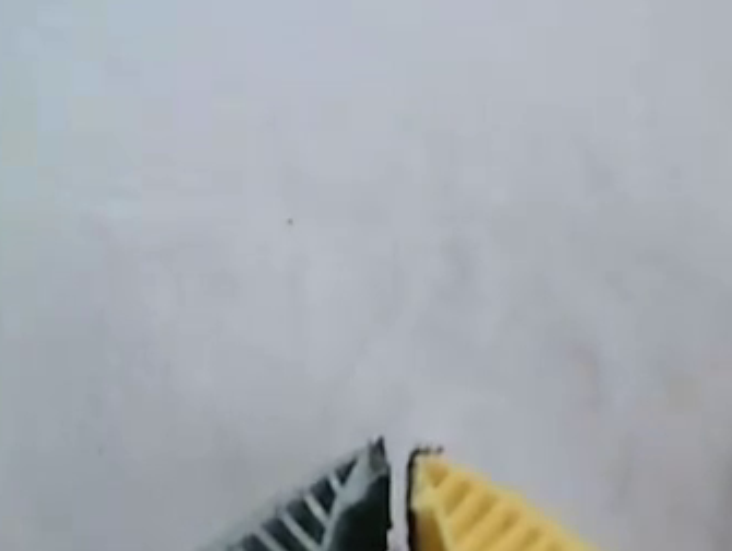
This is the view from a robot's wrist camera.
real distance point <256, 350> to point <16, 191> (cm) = 8
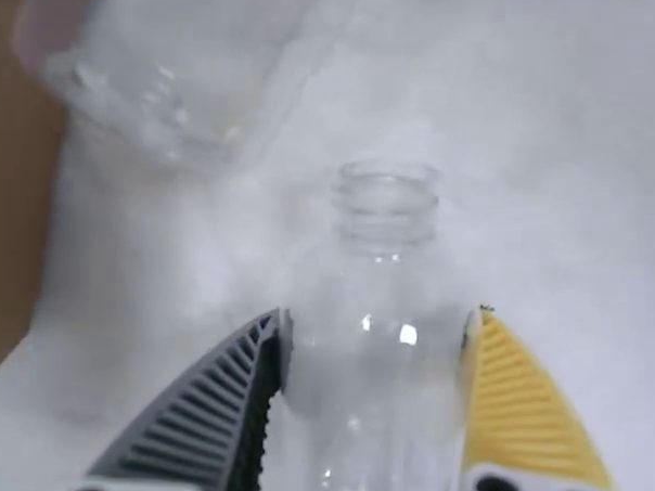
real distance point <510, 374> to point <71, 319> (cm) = 13
